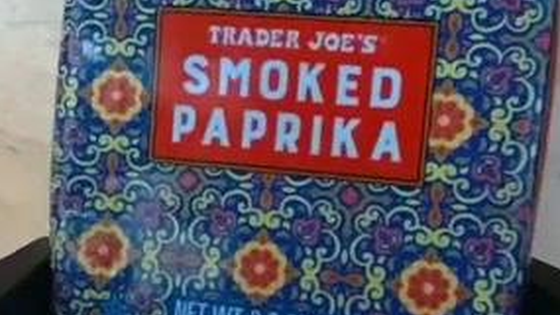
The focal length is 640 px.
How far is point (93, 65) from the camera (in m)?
0.087
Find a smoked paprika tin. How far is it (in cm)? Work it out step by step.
Pixel: (307, 89)
Endpoints: (57, 104), (542, 153)
Span in the image = √((542 - 57)² + (153 - 104)²) = 487 px
Real span ≈ 6.4 cm
Distance from the camera = focal length × real span / span in the image = 640 × 6.4 / 487 = 8.4 cm
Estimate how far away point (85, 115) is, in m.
0.088
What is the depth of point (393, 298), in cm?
8.2
